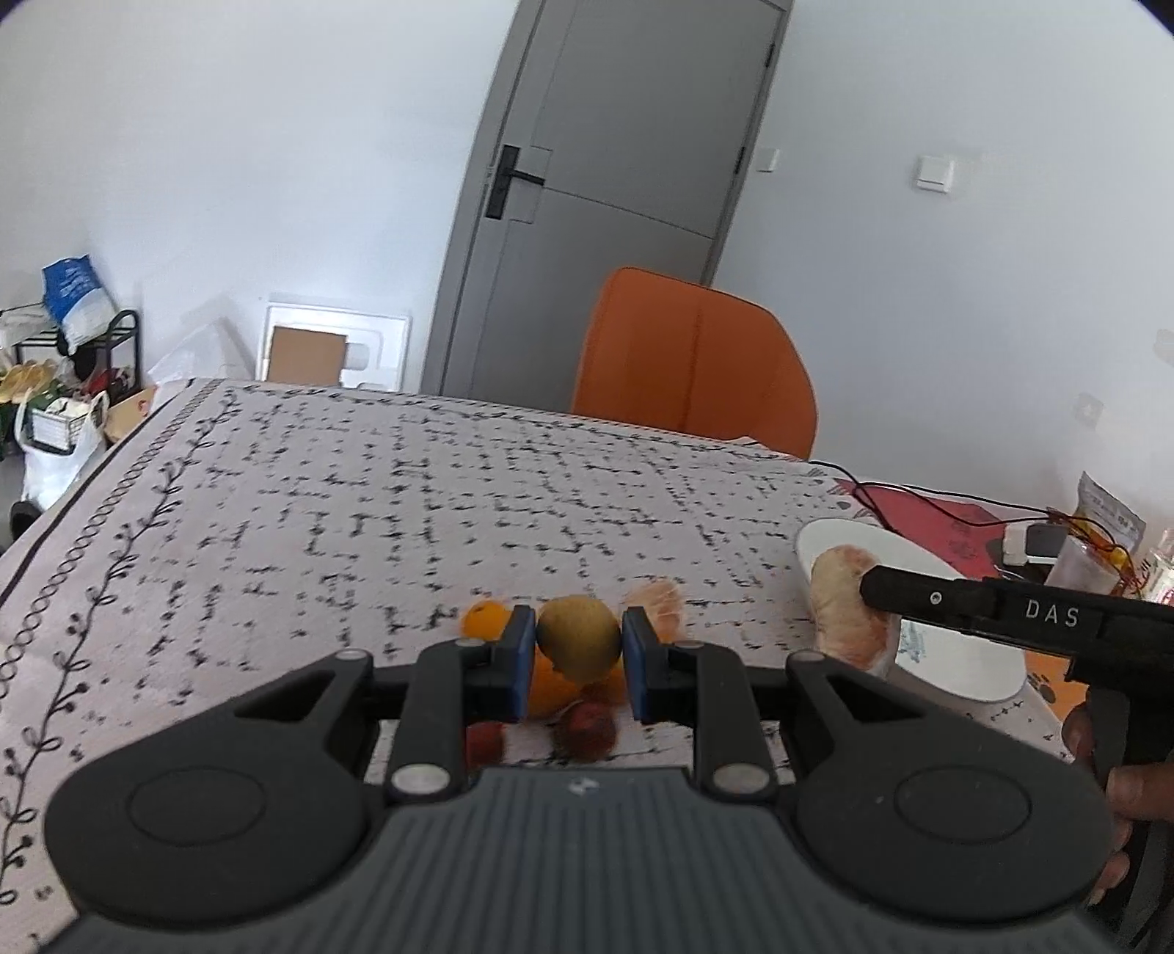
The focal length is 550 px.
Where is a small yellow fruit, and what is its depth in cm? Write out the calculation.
Location: (577, 627)
Edge pixels: (553, 600), (607, 672)
Apparent size = √((607 - 553)² + (672 - 600)²) = 90 px
Actual size ≈ 2.3 cm
Depth = focal length × actual size / apparent size = 550 × 2.3 / 90 = 14.1 cm
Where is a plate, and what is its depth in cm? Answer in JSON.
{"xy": [972, 667], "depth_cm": 30.6}
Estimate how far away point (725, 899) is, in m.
0.040
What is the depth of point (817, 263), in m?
1.278
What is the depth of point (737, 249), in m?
1.625
